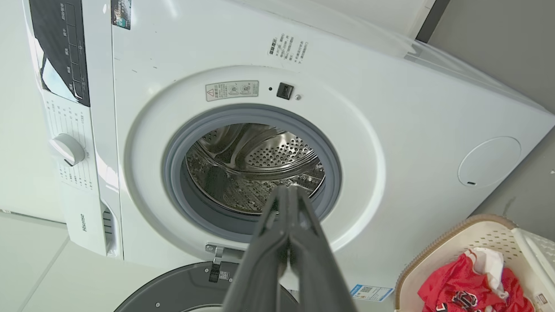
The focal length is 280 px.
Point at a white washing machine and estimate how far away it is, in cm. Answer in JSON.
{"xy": [227, 92], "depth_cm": 43.4}
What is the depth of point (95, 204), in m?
0.568
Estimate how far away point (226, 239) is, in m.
0.650
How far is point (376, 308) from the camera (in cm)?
86.8
